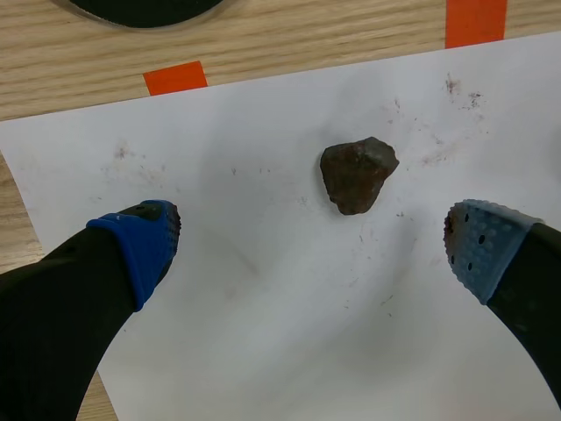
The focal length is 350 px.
Operator: For my lab report, what is the width of the dark brown mineral (meters)? Tell me briefly.
Robot: I'd say 0.026 meters.
Operator: Which sits closer to the camera, the dark brown mineral or the white sheet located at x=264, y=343, in this frame? Tell me briefly.
Robot: Looks like the dark brown mineral.
